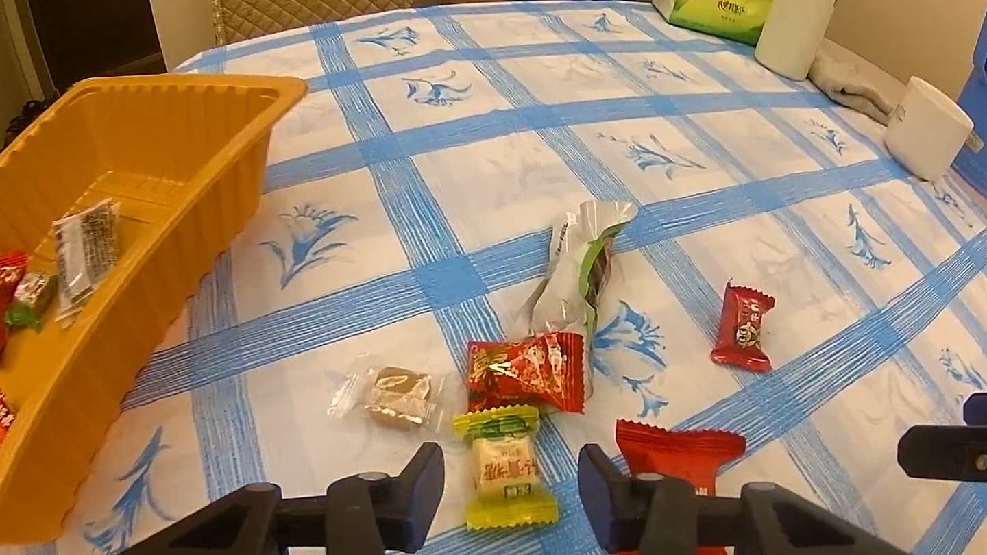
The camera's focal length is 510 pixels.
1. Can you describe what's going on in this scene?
Several individually wrapped snacks or candies are scattered on a table covered with a blue and white floral cloth. A yellow-orange bin with a few more packets sits on the left, and black gripper fingers reach in from the bottom around a yellow-ended packet. A white mug and a few other items stand toward the back right.
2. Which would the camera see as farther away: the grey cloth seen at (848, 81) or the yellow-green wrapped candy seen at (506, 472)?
the grey cloth
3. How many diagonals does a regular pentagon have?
A regular pentagon has five diagonals.
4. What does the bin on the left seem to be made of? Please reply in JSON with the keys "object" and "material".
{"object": "bin", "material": "plastic"}
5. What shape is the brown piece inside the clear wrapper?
Roughly rectangular, like a small block
